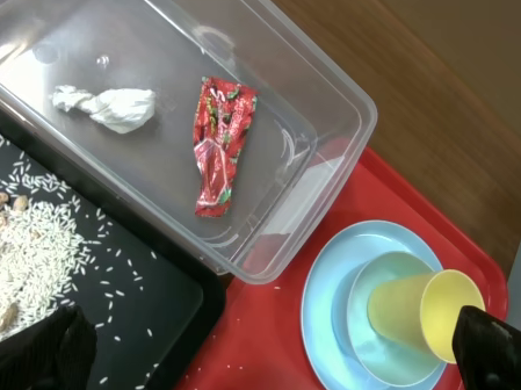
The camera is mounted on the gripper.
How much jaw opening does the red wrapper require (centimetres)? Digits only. 4.2
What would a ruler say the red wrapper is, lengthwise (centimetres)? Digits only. 13.2
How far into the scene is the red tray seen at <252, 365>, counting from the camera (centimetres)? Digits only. 33.3
